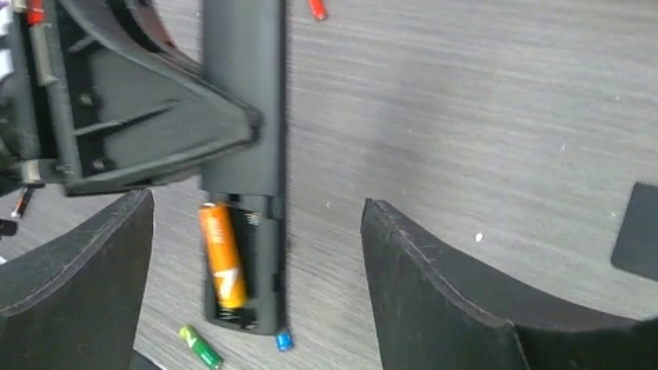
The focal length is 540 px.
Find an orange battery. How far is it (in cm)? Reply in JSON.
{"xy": [225, 261], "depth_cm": 20.9}
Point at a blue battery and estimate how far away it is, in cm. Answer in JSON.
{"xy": [283, 348], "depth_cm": 39.4}
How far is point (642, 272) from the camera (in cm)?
31.9
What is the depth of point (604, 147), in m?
0.355
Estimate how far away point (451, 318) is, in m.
0.080
